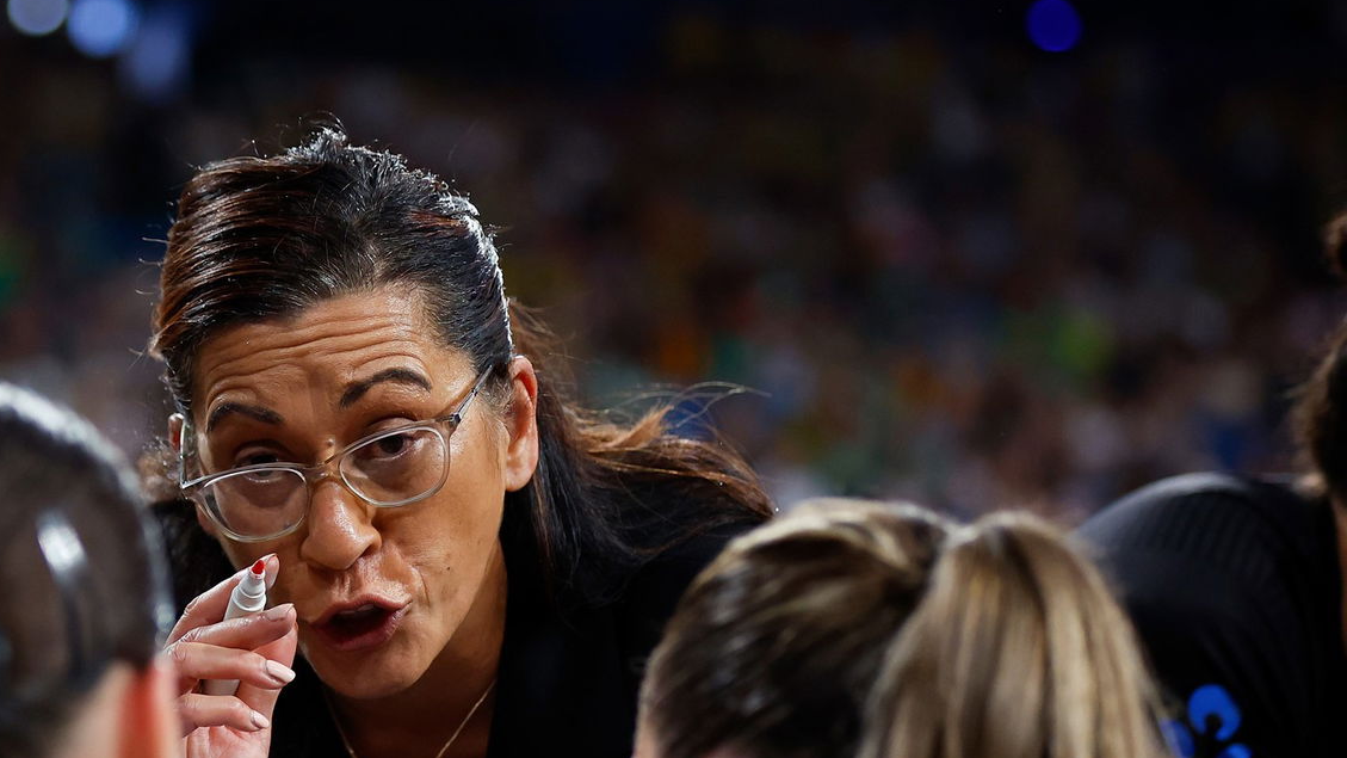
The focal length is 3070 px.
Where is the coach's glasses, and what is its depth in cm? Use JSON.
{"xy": [353, 466], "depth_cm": 139.0}
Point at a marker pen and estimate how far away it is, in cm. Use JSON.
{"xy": [240, 608], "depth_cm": 140.2}
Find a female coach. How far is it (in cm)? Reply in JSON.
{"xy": [412, 642], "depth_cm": 141.1}
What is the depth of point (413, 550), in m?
1.408
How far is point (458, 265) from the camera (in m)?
1.438
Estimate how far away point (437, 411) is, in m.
1.400
